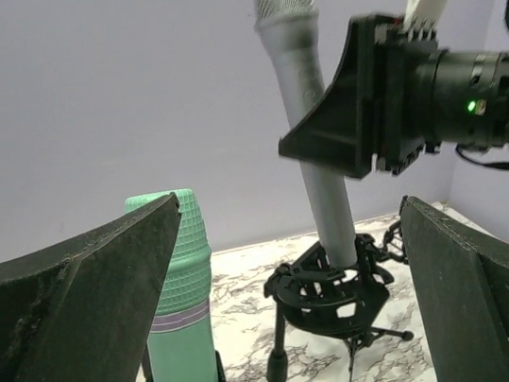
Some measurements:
Input: Sideways distance, fingertips to the shock-mount stand seen at column 309, row 291? A rough figure will do.
Output: Right 10 mm.
Input: how far forward must the claw go to be level with the shock-mount stand seen at column 309, row 291
A rough figure will do.
Output: 35 mm.
Input: how far is the mint-green microphone seen at column 181, row 341 away from the gripper tips
A rough figure will do.
Output: 111 mm.
